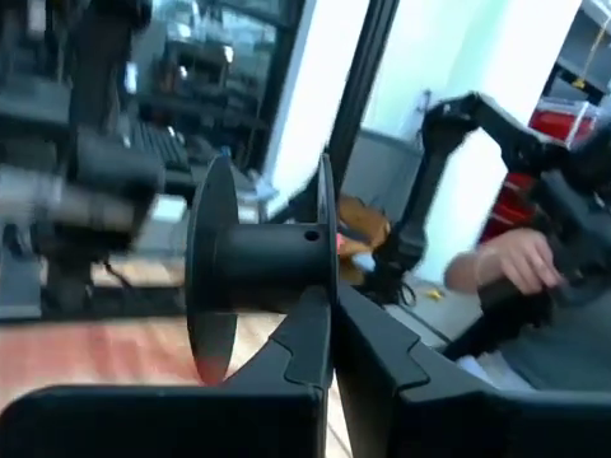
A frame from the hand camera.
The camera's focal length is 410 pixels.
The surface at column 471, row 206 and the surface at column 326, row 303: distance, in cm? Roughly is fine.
343 centimeters.
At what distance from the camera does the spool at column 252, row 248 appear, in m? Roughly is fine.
0.12 meters.
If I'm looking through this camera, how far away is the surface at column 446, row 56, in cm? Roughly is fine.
326 centimeters.
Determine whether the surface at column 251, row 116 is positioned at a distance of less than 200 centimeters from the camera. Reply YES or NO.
NO.
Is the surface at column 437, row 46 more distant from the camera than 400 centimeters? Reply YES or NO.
NO.
